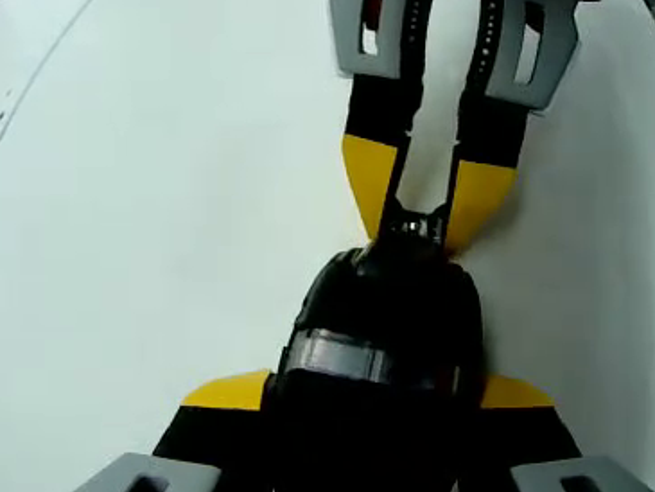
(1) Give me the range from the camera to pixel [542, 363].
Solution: 0.144 m
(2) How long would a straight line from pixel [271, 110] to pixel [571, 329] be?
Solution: 0.195 m
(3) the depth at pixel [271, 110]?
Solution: 0.207 m
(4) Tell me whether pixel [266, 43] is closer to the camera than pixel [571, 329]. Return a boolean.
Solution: false
